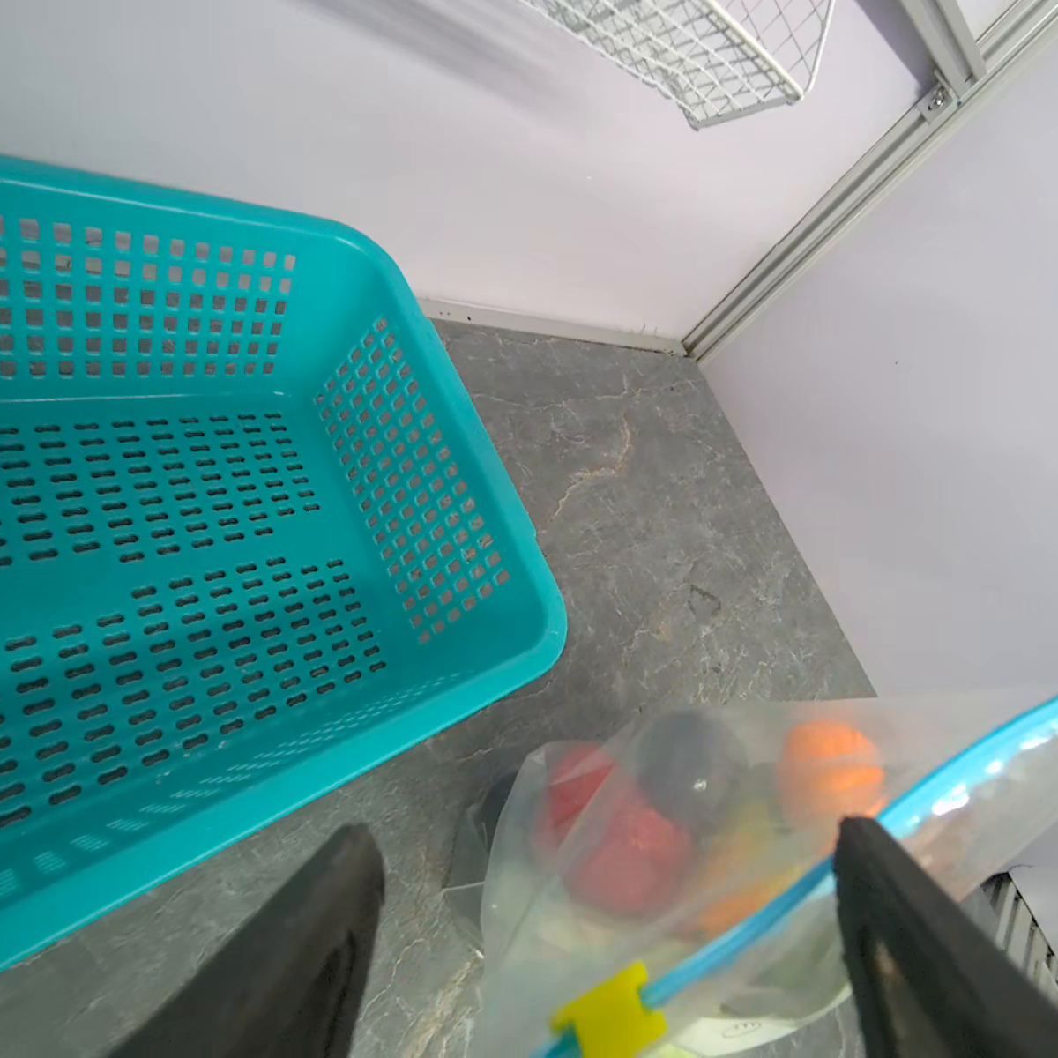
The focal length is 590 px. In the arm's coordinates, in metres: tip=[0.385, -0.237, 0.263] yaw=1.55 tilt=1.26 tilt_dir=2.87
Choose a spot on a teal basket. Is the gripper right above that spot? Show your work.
Teal basket: at (141, 560)
Where the gripper would land: (235, 994)
Gap right in the image ≈ -0.100 m
Gap up in the image ≈ 0.156 m
Image right, in the arm's axes = (cos(yaw), sin(yaw)) = (cos(1.55), sin(1.55)) = (0.021, 1.000)
Image up, in the arm's axes = (-sin(yaw), cos(yaw)) = (-1.000, 0.021)
Move = gap right × image right + gap up × image up = -0.100 × (0.021, 1.000) + 0.156 × (-1.000, 0.021) = (-0.158, -0.097) m
Target = tip + move = (0.385, -0.237) + (-0.158, -0.097) = (0.227, -0.334) m
Distance to move = √((-0.158)² + (-0.097)²) = 0.185 m
Lined up (within 0.02 m)? 0.185 ≥ 0.02, so no
